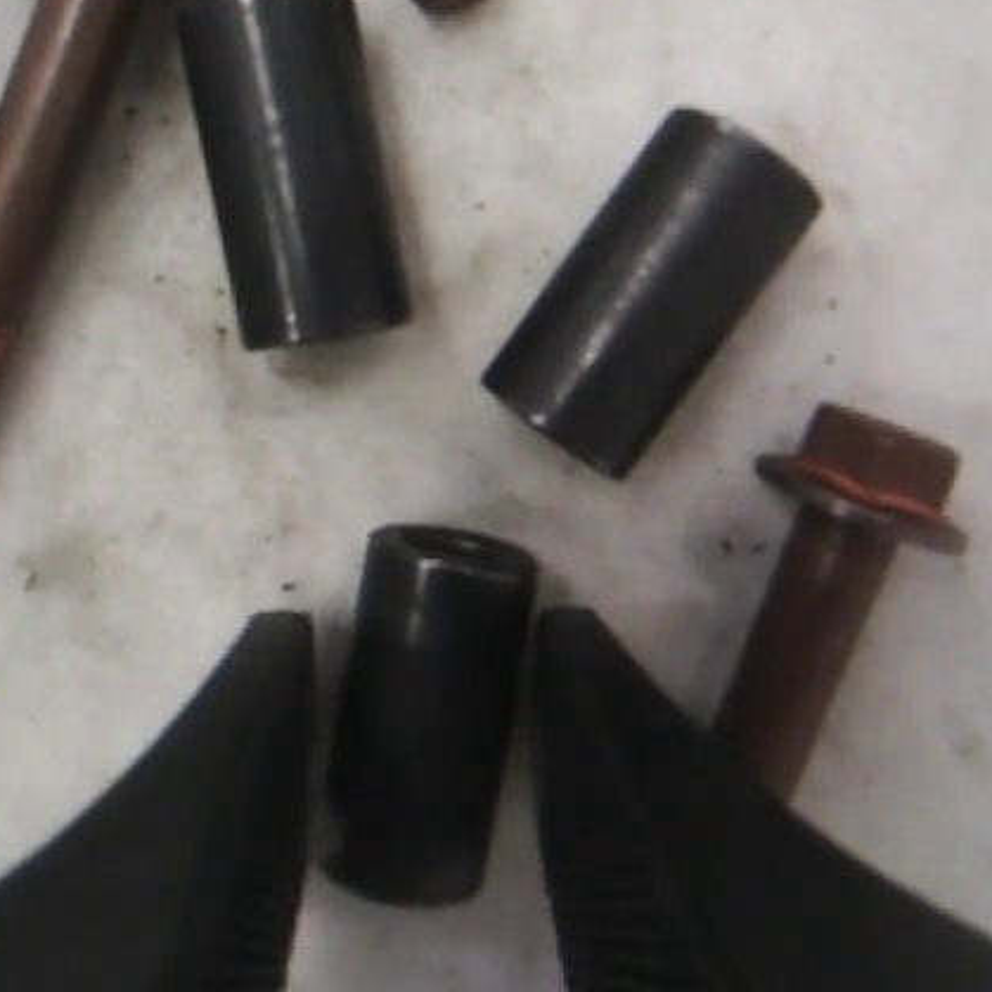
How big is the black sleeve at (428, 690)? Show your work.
Physical size ≈ 3.6 cm
Endpoints: (386, 904), (461, 530)
Size in pixels = √((461 − 386)² + (904 − 530)²) = 381 px
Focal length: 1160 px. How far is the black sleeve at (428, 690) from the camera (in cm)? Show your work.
Distance = focal length × physical size ÷ size in pixels = 1160 × 3.6 ÷ 381 = 11.0 cm
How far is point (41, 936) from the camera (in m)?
0.064
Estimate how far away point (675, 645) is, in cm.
12.5
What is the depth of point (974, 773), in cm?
12.5
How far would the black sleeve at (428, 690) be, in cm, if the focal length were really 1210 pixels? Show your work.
Distance = focal length × physical size ÷ size in pixels = 1210 × 3.6 ÷ 381 = 11.4 cm
